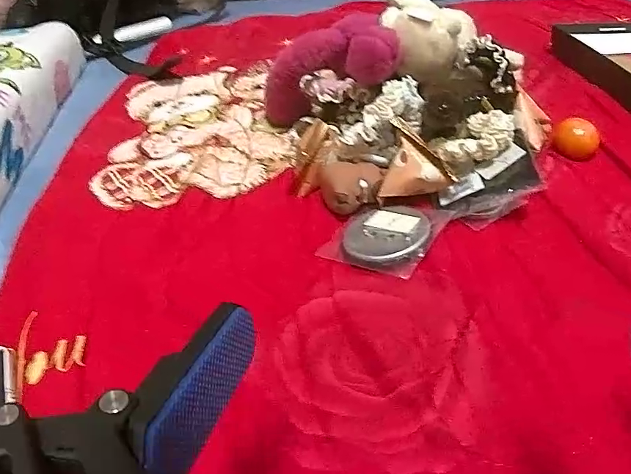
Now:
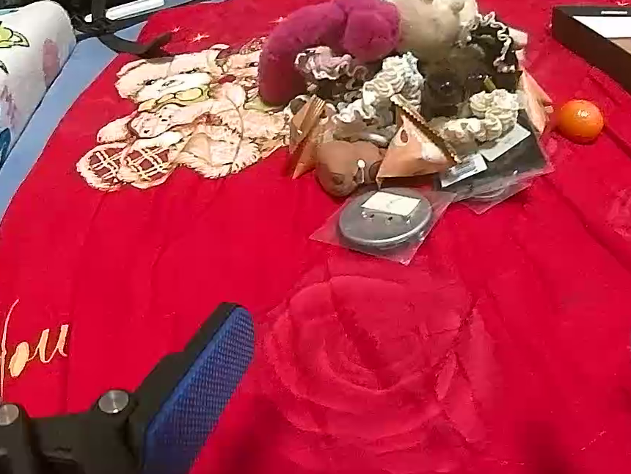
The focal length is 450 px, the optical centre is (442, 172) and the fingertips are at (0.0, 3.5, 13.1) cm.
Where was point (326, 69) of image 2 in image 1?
[329, 92]
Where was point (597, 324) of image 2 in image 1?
[592, 333]
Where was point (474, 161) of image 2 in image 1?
[471, 180]
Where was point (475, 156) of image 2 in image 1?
[473, 175]
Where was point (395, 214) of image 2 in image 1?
[396, 231]
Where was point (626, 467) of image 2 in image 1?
[620, 471]
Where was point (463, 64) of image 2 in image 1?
[461, 85]
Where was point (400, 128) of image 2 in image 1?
[400, 149]
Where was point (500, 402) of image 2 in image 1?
[495, 407]
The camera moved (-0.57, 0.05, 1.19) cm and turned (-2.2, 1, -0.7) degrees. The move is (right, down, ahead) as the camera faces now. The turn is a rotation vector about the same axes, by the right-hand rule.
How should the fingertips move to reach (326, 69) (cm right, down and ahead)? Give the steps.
Same point in image 1: (329, 92)
Lens distortion: small
With the camera's turn undone = (329, 92) rotated by (2.2, -1, 0.7) degrees = (321, 72)
Parallax in x = 321 - 326 = -5 px, too small to triangulate
Depth by eye ≈ 33.9 cm
Right of the camera ≈ -9.2 cm
Down from the camera ≈ -8.1 cm
From the fingertips = (right, down, depth) - fingertips = (-9.2, -8.1, 33.9) - (0.0, 3.5, 13.1) = (-9.2, -11.6, 20.8) cm
Would the fingertips close on that exact spot? no
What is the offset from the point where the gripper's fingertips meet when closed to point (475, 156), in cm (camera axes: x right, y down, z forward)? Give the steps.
Same point in image 1: (473, 175)
Lens distortion: small
With the camera's turn undone = (473, 175) rotated by (2.2, -1, 0.7) degrees = (465, 158)
Parallax in x = 465 - 475 = -10 px
Pixels from centre = 465 - 442 = 23 px
Depth = (focal length × move right - pixels from centre × move ahead) / parallax = (450 × (-0.57) - 23 × 1.19) / (-10) = (-256.5 - 27.37) / (-10) = -283.87 / (-10) = 28.4 cm
Right of the camera = (x - centre x) × depth / focal length = (475 - 442) × 28.4 / 450 = 2.1 cm
Down from the camera = (y - centre y) × depth / focal length = (156 - 172) × 28.4 / 450 = -1.0 cm
From the fingertips = (right, down, depth) - fingertips = (2.1, -1.0, 28.4) - (0.0, 3.5, 13.1) = (2.1, -4.5, 15.3) cm
Would the fingertips close on that exact spot? no
